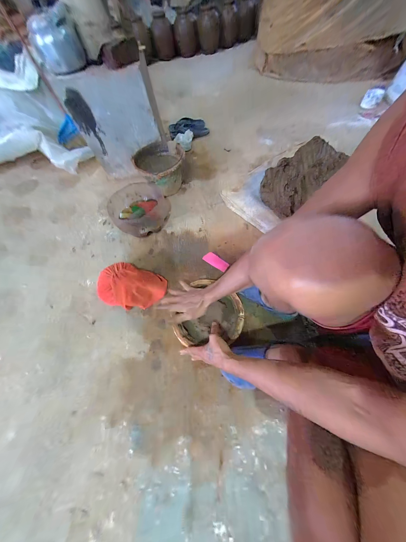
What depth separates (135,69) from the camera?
2.141 feet

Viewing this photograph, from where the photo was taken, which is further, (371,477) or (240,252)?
(240,252)

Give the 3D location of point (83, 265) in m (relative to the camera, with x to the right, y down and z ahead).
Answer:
(-0.528, -0.025, 0.758)

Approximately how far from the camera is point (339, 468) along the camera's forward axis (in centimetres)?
21.1

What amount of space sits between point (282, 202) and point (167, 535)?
1.059m

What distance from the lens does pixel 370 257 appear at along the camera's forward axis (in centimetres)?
14.0

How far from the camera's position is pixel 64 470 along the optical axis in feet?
1.459

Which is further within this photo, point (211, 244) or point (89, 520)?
point (211, 244)

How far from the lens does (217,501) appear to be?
1.342ft

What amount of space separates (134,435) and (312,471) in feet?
1.498

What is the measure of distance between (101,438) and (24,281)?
691mm

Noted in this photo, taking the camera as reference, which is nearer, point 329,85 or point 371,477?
point 371,477

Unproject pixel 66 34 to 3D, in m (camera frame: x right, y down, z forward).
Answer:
(-0.486, -0.839, 0.612)

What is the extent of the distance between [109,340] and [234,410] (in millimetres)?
447

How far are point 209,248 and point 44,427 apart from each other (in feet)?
2.510

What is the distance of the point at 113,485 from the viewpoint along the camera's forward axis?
16.77 inches

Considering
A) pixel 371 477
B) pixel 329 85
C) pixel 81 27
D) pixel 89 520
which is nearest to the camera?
pixel 371 477

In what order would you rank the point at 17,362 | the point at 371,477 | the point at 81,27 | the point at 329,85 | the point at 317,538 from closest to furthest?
1. the point at 317,538
2. the point at 371,477
3. the point at 17,362
4. the point at 81,27
5. the point at 329,85

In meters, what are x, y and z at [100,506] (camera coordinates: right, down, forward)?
(-0.243, 0.559, 0.409)

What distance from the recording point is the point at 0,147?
0.971 metres

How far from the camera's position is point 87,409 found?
0.498 meters

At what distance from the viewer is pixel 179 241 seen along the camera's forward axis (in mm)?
763

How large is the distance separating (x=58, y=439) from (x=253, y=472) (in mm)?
524
